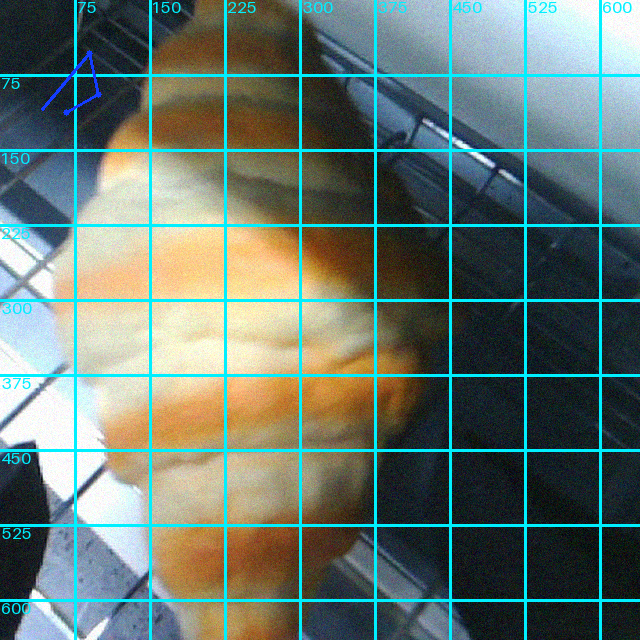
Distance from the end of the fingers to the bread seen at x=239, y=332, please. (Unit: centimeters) Straight-line range from the fingertips to the bread seen at x=239, y=332: 2.9 cm.
